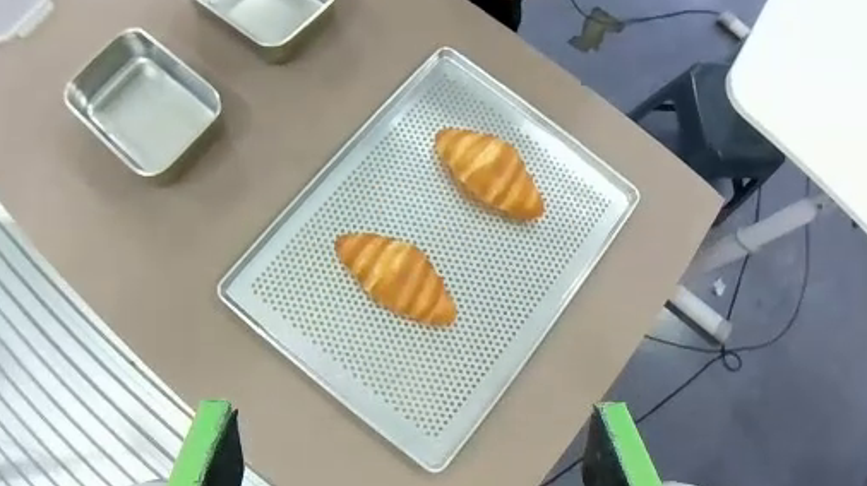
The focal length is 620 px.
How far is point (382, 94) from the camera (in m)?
0.730
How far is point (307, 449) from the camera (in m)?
0.614
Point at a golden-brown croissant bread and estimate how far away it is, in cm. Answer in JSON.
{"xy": [400, 278], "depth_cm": 62.3}
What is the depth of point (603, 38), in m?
1.839
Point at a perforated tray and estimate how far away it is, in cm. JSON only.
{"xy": [422, 384], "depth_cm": 64.1}
